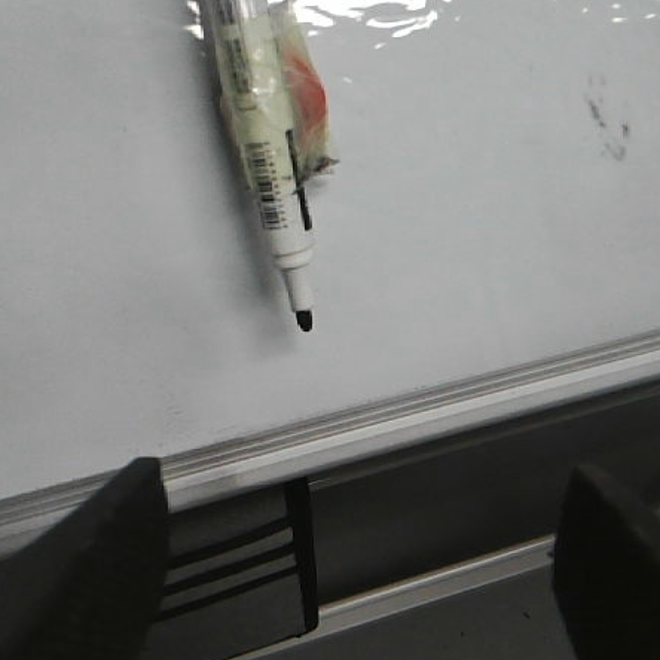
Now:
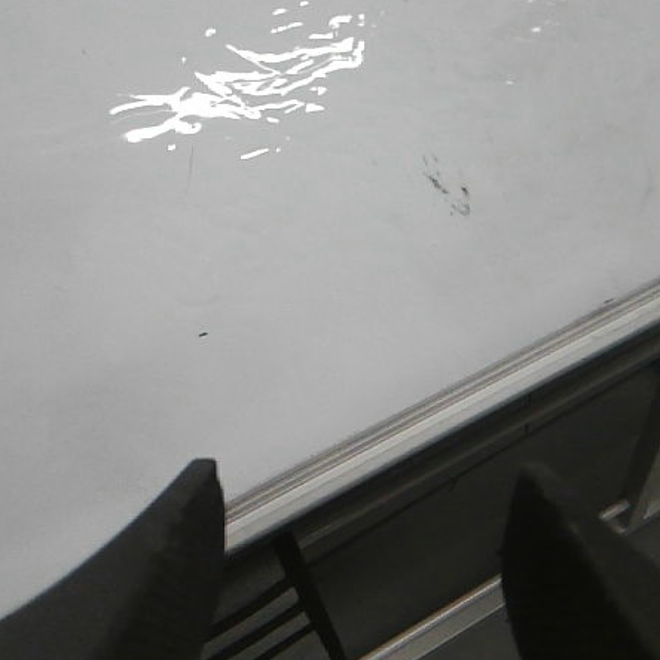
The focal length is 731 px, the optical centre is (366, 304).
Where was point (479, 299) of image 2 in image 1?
[602, 265]
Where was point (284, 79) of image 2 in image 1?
out of view
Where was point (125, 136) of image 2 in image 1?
out of view
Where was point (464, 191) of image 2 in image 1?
[624, 129]
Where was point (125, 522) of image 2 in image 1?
[140, 427]
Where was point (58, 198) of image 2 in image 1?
[146, 15]
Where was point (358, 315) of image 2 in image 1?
[462, 251]
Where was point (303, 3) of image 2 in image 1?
out of view
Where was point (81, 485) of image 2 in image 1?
[99, 373]
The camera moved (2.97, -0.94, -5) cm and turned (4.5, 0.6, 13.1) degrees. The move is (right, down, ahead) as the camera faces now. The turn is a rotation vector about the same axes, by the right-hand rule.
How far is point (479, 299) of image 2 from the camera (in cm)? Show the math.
In image 1: (602, 265)
Lens distortion: small
Corrected for the turn = (602, 265) rotated by (-4.5, -0.6, -13.1) degrees = (584, 271)
Shift in x = 584 - 479 = 105 px
Pixels from centre = 584 - 366 = 218 px
Depth = (focal length * move right - pixels from centre * move ahead) / shift = (731 * 2.97 - 218 * (-5)) / 105 = (2171.07 - (-1090)) / 105 = 3261.07 / 105 = 31.1 cm
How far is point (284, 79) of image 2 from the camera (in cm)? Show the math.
In image 1: out of view, so can't triangulate
Estimated depth ~ 26.6 cm
